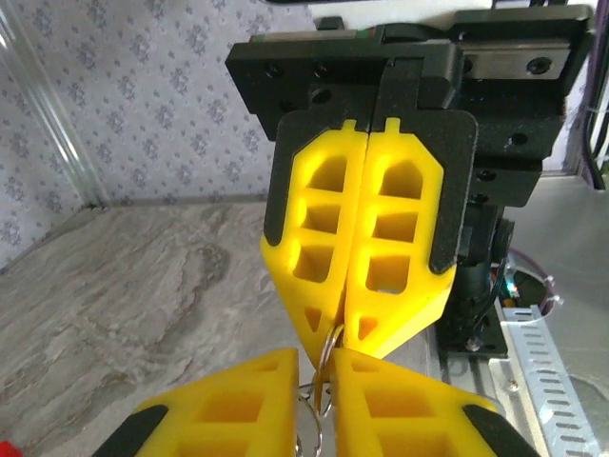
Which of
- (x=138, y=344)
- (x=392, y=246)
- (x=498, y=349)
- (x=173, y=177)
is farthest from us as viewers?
(x=173, y=177)

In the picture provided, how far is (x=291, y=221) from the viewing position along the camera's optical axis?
100 millimetres

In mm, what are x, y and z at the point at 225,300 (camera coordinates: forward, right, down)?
(516, -116, 98)

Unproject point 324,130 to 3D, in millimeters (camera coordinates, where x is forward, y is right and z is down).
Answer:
(101, 4, -27)

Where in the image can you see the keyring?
(306, 417)

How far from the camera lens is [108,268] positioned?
2.031ft

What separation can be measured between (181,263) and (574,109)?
0.696 meters

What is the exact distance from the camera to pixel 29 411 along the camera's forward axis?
16.15 inches

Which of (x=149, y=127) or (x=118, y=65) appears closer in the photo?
(x=118, y=65)

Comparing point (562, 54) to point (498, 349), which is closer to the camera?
point (562, 54)

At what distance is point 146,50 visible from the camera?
68.5 cm

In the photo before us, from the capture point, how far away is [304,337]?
0.317ft

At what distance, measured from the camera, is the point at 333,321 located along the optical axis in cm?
9.4

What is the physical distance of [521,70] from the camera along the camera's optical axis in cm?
10.4

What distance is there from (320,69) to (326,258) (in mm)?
56

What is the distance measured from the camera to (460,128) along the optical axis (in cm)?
9.0

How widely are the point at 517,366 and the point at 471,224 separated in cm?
15.4

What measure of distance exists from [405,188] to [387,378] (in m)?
0.050
